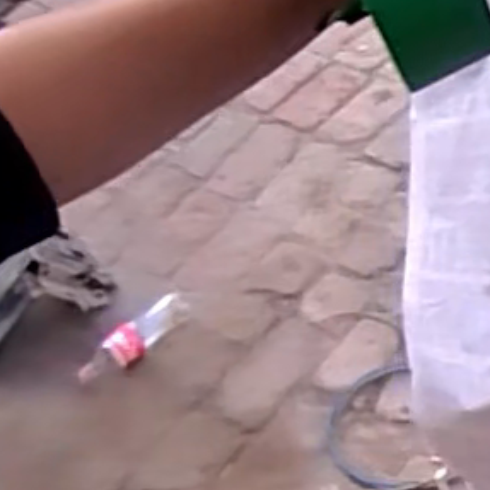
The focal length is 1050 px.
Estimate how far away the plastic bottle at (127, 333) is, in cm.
190.1
